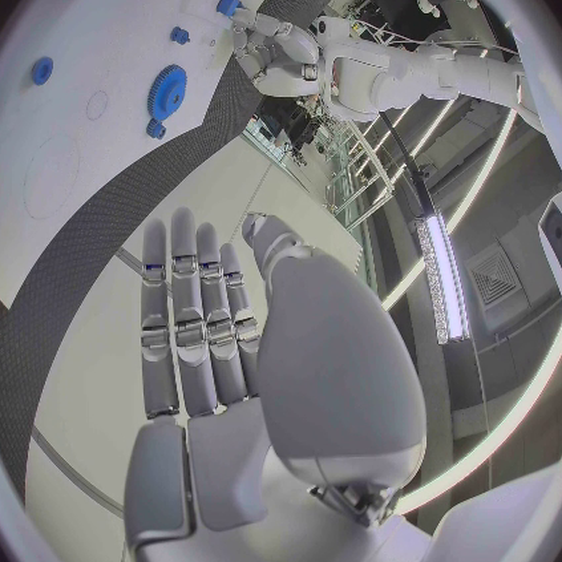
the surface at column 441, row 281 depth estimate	47.7cm.
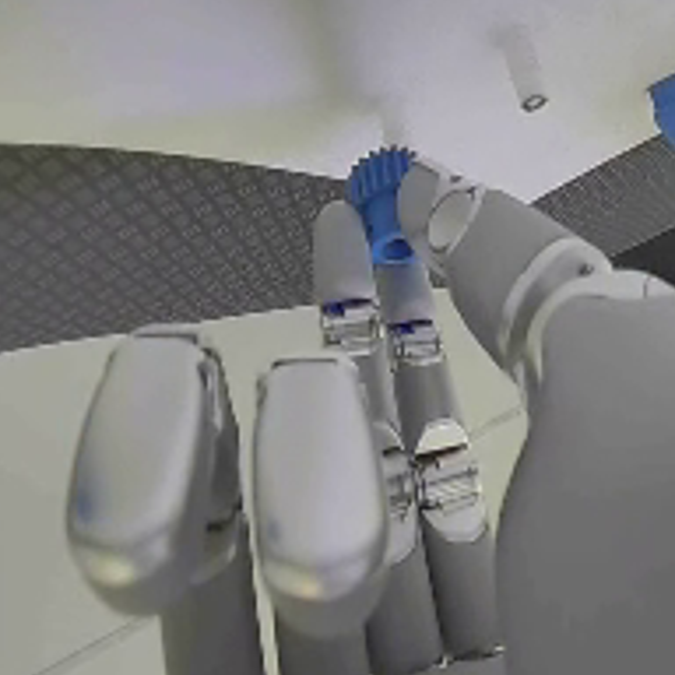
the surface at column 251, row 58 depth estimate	11.0cm.
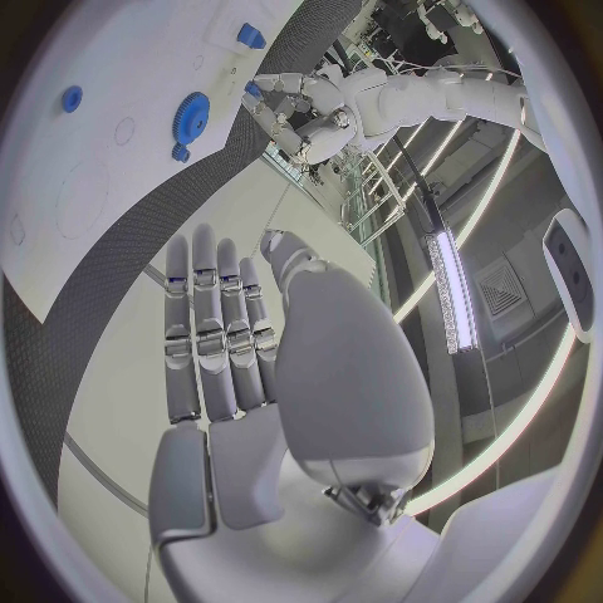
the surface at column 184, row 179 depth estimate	24.4cm.
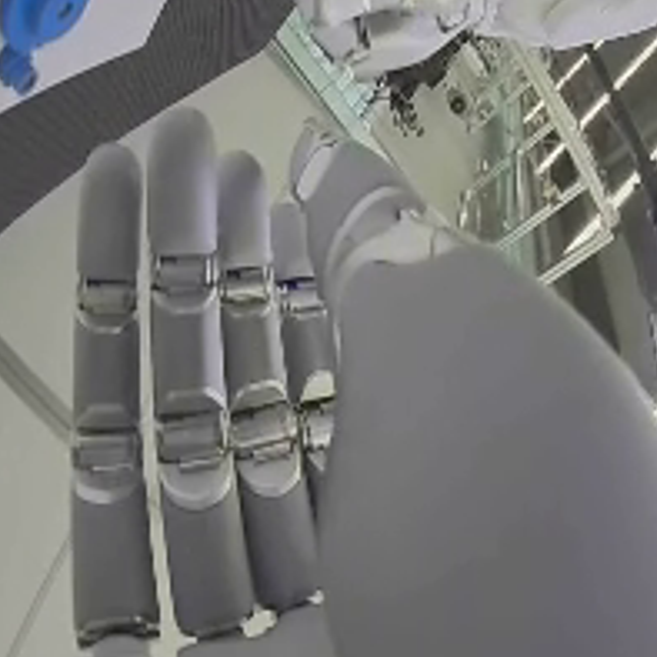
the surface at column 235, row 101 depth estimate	133.0cm.
